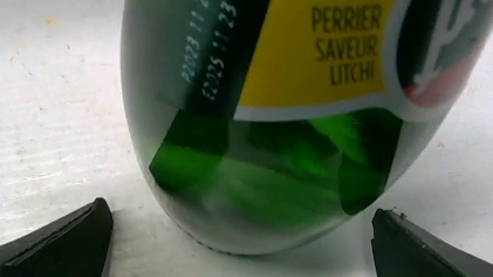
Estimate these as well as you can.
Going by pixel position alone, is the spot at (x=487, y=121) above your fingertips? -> yes
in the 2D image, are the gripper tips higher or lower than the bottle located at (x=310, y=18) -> lower
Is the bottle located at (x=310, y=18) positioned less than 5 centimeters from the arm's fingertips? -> no
